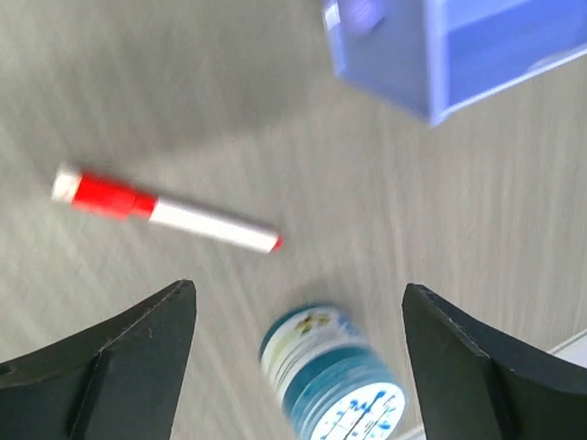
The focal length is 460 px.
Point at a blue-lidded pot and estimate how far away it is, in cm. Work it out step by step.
Position in the image: (339, 393)
Edges: (285, 413), (373, 351)
Apparent size = sqrt((373 - 285)**2 + (413 - 351)**2) = 108 px
True size ~ 5.9 cm
Depth = focal length * true size / apparent size = 460 * 5.9 / 108 = 25.1 cm
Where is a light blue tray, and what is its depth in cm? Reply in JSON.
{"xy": [432, 32], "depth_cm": 14.7}
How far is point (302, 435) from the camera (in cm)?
23.8
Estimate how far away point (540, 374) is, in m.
0.071
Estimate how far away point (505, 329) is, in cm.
40.0
